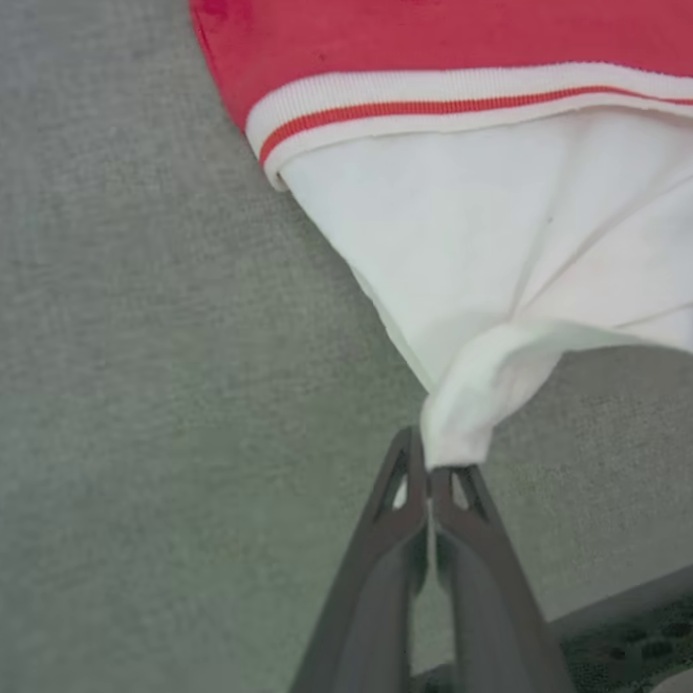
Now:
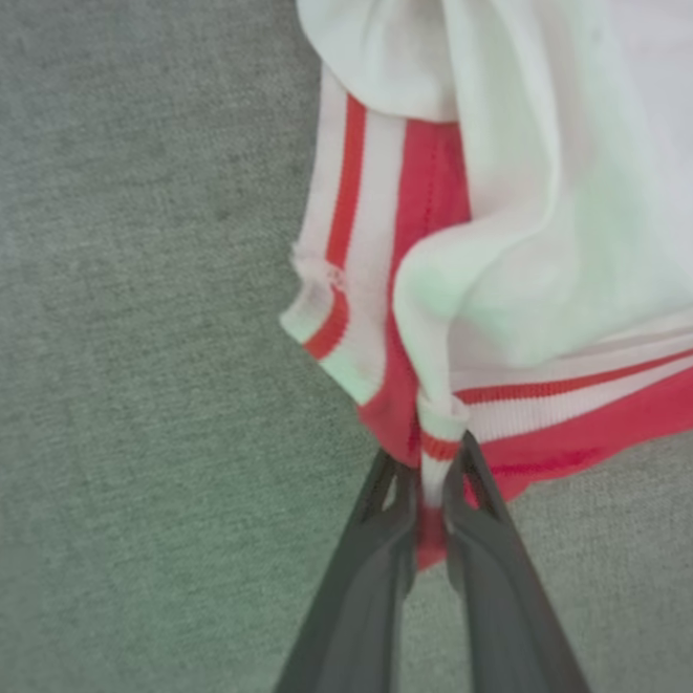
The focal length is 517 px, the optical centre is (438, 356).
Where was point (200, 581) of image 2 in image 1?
[165, 396]
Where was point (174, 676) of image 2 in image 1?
[142, 496]
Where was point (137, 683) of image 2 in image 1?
[109, 506]
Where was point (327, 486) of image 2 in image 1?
[267, 302]
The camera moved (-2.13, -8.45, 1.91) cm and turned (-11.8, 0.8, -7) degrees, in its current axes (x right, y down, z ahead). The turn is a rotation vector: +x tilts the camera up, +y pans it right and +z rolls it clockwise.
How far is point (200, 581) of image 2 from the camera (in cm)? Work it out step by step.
Match in image 1: (165, 396)
Lens distortion: small
With the camera's turn undone = (165, 396) rotated by (11.8, -0.8, 7) degrees = (156, 254)
Shift in y = 254 - 581 = -327 px
Pixels from centre = 254 - 356 = -102 px
Depth = (focal length * move down - pixels from centre * move ahead) / shift = (517 * (-8.45) - (-102) * 1.91) / (-327) = (-4368.65 - (-194.82)) / (-327) = -4173.83 / (-327) = 12.8 cm
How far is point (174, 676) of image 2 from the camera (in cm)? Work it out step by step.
Match in image 1: (142, 496)
Lens distortion: too large to triangulate
Estimated depth: about 13.1 cm
